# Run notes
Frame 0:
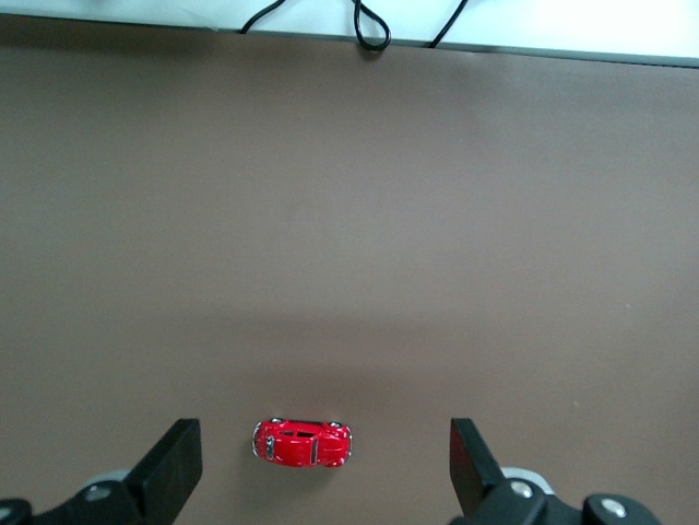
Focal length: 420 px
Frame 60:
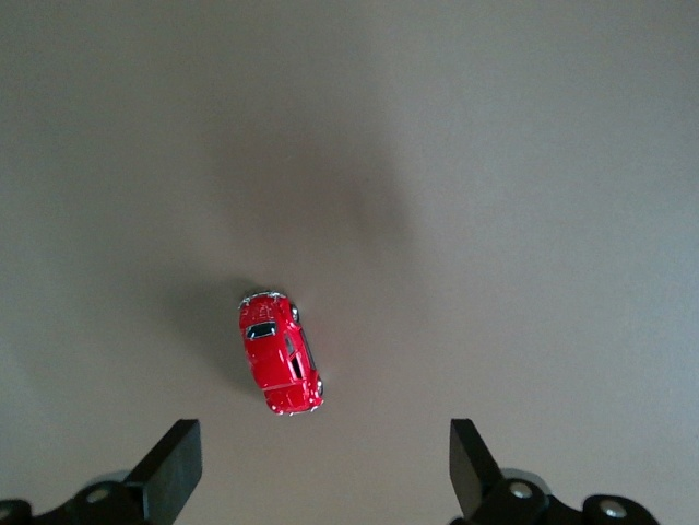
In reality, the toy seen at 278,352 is 5.0 centimeters wide.
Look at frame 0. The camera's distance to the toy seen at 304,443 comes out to 46.2 centimeters.
